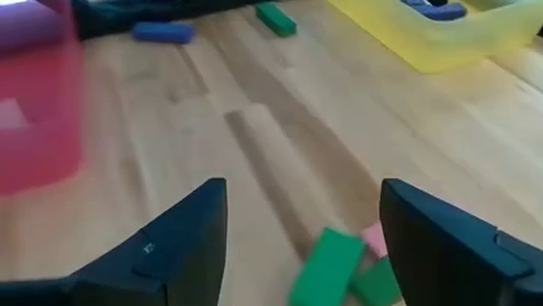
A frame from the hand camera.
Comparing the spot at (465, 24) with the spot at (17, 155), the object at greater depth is the spot at (465, 24).
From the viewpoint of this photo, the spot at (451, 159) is 366 mm away.
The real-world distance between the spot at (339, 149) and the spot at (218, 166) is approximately 108 mm.
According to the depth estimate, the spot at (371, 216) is 325 mm from the camera.
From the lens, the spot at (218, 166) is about 369 mm away.
